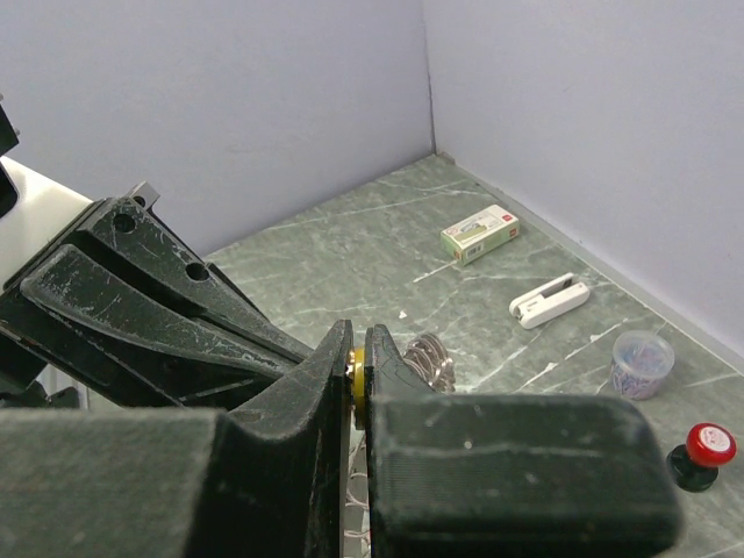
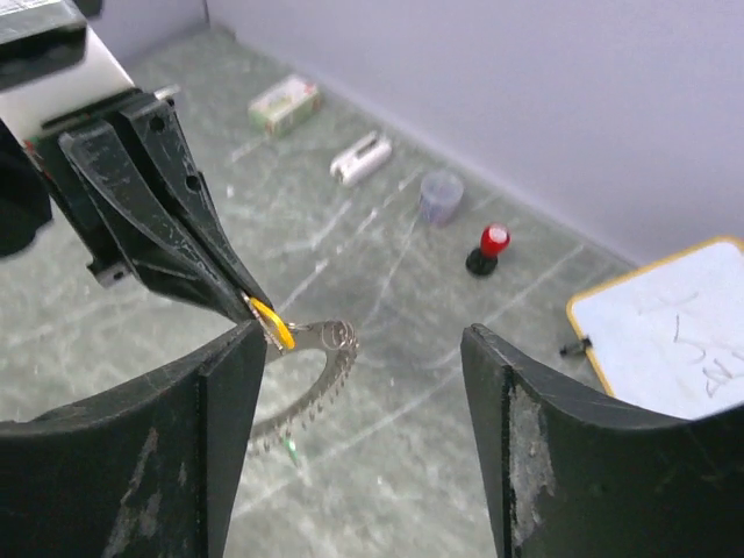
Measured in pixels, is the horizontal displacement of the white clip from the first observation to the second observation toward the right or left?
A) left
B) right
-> A
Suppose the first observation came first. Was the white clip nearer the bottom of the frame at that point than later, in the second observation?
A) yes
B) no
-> A
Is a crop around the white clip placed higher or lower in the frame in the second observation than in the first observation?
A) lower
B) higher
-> B
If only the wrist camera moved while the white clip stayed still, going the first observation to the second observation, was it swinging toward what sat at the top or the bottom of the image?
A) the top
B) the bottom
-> B
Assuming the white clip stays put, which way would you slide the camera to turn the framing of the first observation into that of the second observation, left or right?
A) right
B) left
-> A
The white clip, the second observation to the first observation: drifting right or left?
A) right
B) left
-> A
